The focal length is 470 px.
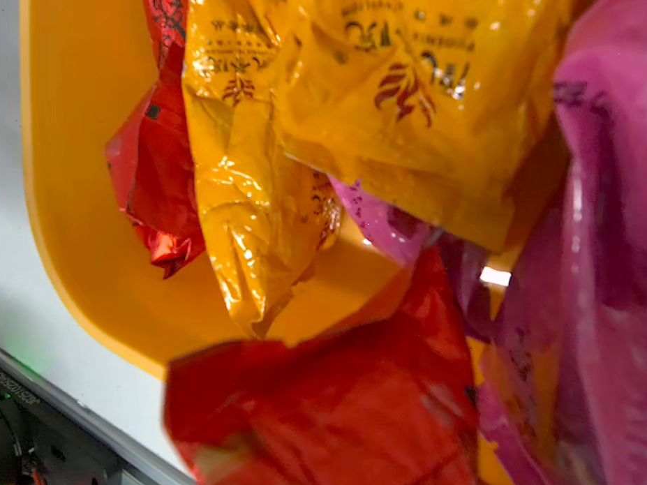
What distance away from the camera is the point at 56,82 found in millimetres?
174

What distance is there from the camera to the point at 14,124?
0.28m

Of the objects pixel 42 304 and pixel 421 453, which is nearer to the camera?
pixel 421 453

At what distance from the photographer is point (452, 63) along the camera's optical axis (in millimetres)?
79

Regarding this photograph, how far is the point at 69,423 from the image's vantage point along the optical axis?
307 mm

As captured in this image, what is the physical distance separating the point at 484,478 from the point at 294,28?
0.11m

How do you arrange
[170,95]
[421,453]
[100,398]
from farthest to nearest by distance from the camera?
[100,398] > [170,95] > [421,453]

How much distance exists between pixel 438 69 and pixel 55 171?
0.15 meters

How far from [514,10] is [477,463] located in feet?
0.21

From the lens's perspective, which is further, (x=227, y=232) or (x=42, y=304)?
(x=42, y=304)

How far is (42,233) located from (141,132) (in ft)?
0.19

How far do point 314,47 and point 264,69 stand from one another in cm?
3.9

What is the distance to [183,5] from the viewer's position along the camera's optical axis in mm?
141

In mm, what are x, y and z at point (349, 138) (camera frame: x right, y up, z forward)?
(5, 20, 93)

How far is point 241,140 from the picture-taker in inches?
5.28

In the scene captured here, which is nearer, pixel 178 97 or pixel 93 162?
pixel 178 97

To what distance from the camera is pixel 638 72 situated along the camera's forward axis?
5.7cm

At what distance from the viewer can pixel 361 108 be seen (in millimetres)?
91

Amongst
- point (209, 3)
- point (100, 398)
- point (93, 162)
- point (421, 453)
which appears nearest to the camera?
point (421, 453)

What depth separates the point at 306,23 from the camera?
0.298ft

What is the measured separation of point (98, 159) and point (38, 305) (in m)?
0.16

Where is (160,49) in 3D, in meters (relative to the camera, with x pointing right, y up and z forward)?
(-0.055, 0.062, 0.155)

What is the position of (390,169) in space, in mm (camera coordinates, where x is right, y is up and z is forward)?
(14, 14, 92)
